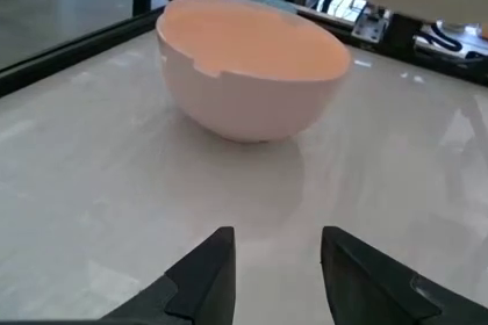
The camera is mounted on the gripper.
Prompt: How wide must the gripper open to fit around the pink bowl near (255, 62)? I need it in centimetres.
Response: Somewhere near 14.8 cm.

